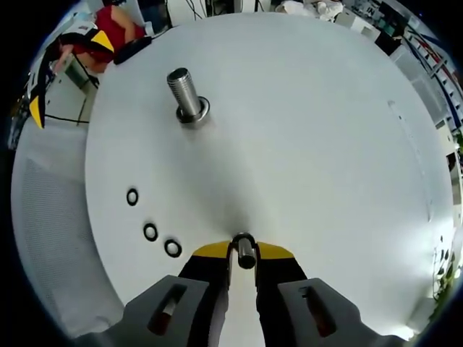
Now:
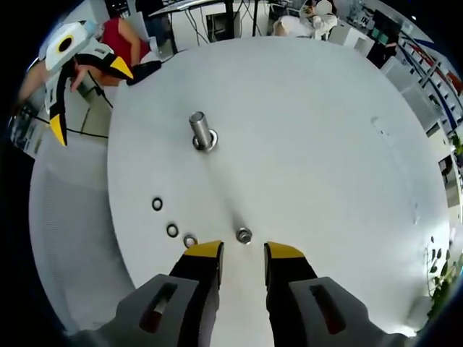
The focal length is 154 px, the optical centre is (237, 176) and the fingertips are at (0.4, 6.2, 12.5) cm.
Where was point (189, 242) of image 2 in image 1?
[172, 247]
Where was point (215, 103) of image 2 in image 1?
[209, 77]
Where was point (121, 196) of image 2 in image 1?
[97, 187]
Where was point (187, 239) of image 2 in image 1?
[169, 244]
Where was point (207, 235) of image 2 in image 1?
[194, 240]
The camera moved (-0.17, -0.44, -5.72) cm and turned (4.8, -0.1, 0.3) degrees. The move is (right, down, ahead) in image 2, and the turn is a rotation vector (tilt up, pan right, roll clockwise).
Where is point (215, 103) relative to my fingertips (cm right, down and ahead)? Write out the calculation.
Same point in image 1: (209, 77)
Lens distortion: too large to triangulate
Depth by eye ~ 25.2 cm
Right of the camera ~ -3.9 cm
Down from the camera ~ -13.3 cm
From the fingertips = (right, down, depth) - fingertips = (-3.9, -13.3, 25.2) - (0.4, 6.2, 12.5) = (-4.3, -19.5, 12.7) cm
Between the fingers? no
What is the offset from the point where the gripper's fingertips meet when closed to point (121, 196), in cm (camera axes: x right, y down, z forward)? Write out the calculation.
Same point in image 1: (97, 187)
Lens distortion: too large to triangulate
Depth by eye ~ 20.1 cm
Right of the camera ~ -19.3 cm
Down from the camera ~ 3.2 cm
From the fingertips = (right, down, depth) - fingertips = (-19.3, 3.2, 20.1) - (0.4, 6.2, 12.5) = (-19.7, -3.0, 7.6) cm
Between the fingers? no
